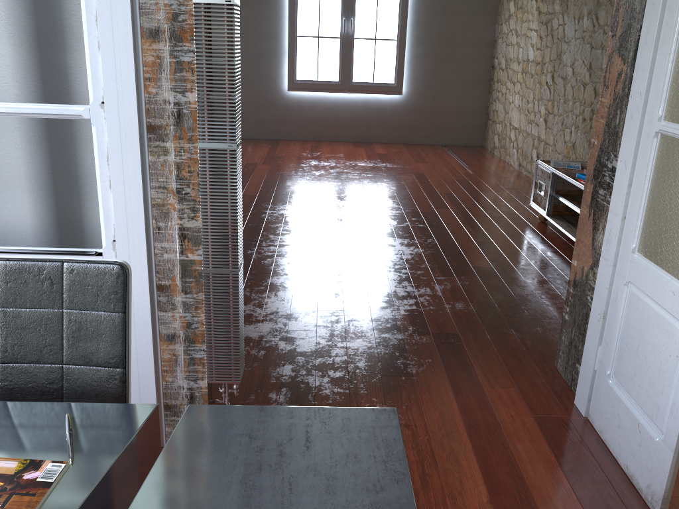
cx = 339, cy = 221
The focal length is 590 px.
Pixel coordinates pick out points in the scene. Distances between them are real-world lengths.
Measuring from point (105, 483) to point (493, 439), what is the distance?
60.9 inches

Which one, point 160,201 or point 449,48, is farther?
point 449,48

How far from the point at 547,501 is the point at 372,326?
127 cm

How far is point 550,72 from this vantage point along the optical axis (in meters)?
5.99

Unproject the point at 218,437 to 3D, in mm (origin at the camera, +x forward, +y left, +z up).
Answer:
(1129, 233, -414)

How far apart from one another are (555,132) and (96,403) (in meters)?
5.45

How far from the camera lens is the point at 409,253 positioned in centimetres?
405

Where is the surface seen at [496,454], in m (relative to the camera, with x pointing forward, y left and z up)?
(2.10, -0.56, -0.83)

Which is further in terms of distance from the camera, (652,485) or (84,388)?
(652,485)

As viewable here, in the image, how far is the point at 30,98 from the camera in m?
2.05

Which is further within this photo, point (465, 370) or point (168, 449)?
point (465, 370)

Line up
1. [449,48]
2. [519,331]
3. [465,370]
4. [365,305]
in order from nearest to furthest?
[465,370], [519,331], [365,305], [449,48]

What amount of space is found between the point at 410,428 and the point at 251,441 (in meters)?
1.24

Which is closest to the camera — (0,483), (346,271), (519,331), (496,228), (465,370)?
(0,483)

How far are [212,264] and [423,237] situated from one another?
9.05 ft

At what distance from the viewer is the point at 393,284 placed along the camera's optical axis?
11.6 feet

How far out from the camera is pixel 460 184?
239 inches

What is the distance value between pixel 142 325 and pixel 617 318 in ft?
5.44

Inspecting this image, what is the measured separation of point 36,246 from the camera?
2210mm

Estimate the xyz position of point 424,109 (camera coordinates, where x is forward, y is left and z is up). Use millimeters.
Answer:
(8251, -1188, 1575)

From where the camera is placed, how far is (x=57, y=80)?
2.03 m

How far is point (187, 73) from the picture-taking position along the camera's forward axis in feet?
5.53

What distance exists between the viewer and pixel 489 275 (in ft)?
12.2
